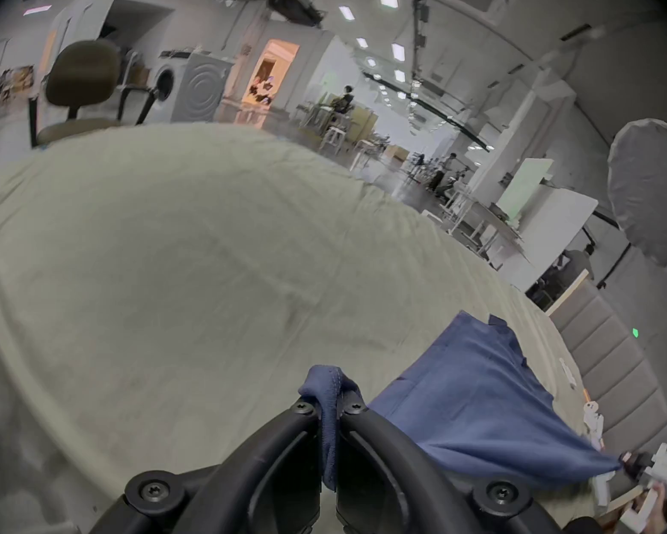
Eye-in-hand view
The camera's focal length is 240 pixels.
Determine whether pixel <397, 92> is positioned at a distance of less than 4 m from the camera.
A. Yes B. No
B
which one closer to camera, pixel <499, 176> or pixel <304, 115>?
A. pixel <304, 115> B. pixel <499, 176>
B
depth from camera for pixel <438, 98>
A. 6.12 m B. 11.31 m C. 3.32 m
A
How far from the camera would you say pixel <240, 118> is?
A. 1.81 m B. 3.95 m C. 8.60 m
B
